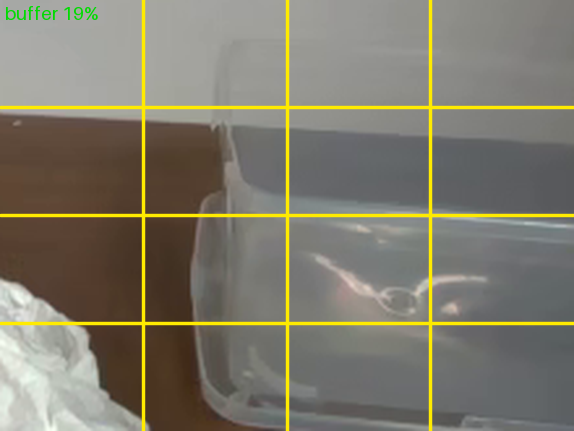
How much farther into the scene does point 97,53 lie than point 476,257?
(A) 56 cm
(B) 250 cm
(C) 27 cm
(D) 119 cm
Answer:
C
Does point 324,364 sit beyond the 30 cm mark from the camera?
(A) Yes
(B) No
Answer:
A
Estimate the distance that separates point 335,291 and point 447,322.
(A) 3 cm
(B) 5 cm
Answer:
B
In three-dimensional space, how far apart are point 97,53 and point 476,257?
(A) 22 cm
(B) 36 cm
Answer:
B
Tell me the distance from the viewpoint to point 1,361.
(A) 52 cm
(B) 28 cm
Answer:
B
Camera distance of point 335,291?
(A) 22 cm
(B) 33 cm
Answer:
B
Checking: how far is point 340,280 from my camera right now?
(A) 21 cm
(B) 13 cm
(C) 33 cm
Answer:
C
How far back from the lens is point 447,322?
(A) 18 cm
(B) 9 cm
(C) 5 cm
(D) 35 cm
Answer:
D
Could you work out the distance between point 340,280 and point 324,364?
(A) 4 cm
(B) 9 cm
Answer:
A
